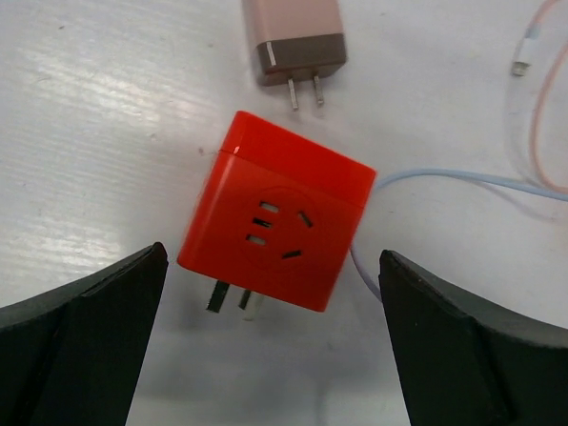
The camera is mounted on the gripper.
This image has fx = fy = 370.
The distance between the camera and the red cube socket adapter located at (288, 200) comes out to 13.3cm.
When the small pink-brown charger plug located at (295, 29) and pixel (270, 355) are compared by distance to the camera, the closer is the small pink-brown charger plug located at (295, 29).
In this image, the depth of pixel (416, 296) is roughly 10.6cm.
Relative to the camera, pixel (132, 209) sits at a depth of 17.8cm.
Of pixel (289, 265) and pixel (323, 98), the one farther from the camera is pixel (323, 98).
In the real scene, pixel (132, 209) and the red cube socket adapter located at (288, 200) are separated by 8.6cm, point to point.
